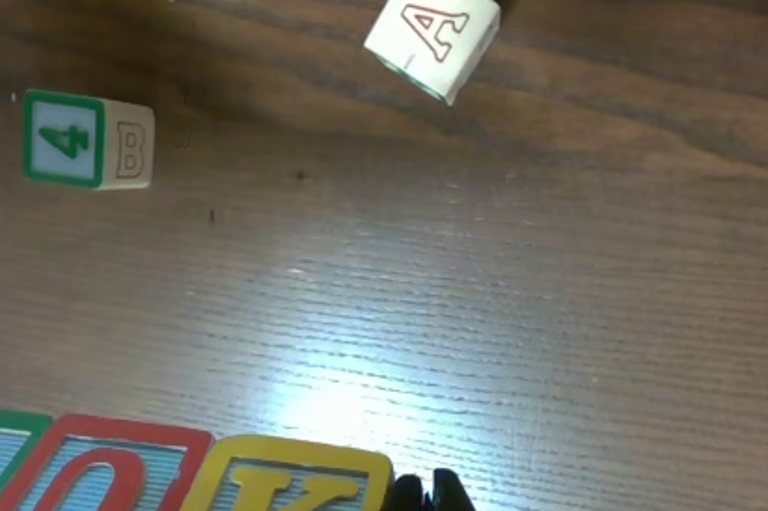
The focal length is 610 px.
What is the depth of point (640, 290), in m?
0.212
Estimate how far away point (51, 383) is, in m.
0.252
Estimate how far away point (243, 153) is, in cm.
22.1
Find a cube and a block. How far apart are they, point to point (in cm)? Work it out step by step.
Cube: pixel (86, 133), depth ≈ 19.6 cm
Block: pixel (429, 40), depth ≈ 17.7 cm
Offset in the image plane ≈ 11.3 cm
Depth offset = 19.6 - 17.7 = 1.9 cm
Total distance = √(offset in the image plane² + depth offset²) = √(11.3² + 1.9²) = 11.5 cm
